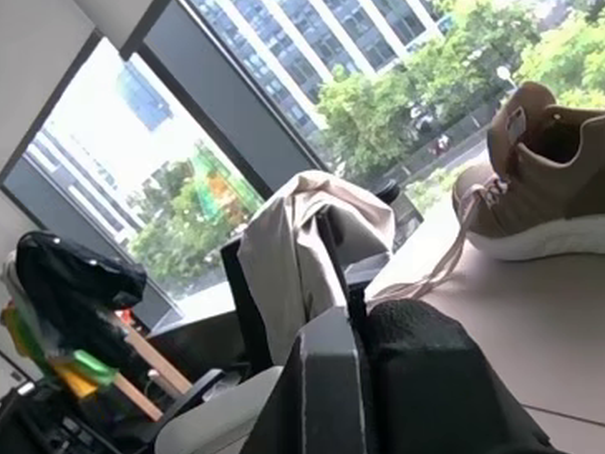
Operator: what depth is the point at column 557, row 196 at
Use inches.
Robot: About 19.7 in
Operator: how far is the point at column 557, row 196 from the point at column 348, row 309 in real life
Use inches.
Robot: About 17.9 in
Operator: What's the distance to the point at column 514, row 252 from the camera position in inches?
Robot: About 22.6 in
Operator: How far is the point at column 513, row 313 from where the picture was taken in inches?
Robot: About 20.9 in
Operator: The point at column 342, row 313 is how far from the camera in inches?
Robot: About 3.4 in
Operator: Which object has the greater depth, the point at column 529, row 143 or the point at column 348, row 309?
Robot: The point at column 529, row 143
